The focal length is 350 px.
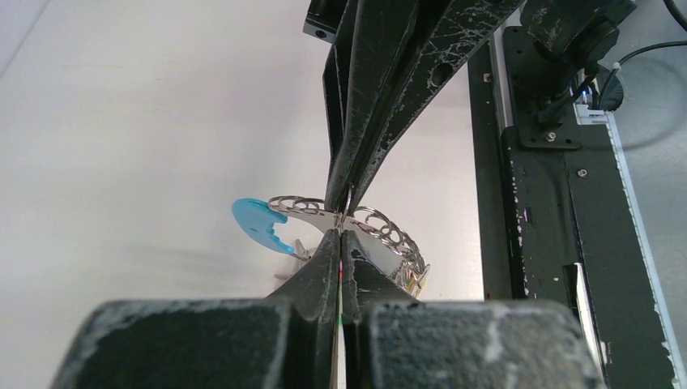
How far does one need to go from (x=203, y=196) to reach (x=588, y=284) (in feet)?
1.41

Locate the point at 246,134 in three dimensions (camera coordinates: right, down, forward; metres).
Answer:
(-0.130, -0.081, 0.455)

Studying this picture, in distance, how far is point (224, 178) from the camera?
43.0 cm

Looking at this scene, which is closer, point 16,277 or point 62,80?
point 16,277

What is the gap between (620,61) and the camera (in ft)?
1.47

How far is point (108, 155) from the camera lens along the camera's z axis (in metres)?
0.46

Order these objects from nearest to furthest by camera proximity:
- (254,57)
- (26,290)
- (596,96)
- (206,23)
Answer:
1. (26,290)
2. (596,96)
3. (254,57)
4. (206,23)

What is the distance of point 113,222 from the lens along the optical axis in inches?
16.37

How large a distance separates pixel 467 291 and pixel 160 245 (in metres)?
0.34

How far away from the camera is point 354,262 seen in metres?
0.10

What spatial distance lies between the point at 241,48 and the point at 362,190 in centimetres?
45.1

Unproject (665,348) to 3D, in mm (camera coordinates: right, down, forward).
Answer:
(291, 137, 316)

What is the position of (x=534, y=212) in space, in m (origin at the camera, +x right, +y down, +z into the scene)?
(0.205, 0.017, 0.379)

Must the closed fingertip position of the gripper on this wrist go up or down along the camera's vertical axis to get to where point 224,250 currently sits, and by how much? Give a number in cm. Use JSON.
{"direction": "down", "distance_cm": 4.2}

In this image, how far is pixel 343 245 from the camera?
124 millimetres

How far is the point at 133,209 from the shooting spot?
1.383ft

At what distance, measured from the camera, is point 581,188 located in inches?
15.13

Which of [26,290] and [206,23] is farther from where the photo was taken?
[206,23]

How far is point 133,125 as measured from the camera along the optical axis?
47.5 centimetres

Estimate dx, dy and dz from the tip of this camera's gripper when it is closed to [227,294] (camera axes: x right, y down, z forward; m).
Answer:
(-0.125, 0.086, 0.221)

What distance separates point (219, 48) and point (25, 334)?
42.9 centimetres

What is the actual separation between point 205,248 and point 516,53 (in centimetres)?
46.2

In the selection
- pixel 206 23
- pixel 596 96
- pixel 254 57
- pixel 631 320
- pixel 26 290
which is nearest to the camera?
pixel 631 320

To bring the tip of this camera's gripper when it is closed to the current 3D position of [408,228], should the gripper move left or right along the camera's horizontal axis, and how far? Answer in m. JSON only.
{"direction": "right", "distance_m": 0.071}

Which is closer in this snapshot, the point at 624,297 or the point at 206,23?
the point at 624,297

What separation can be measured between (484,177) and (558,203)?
8.2 centimetres

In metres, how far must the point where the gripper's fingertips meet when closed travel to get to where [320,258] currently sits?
0.04
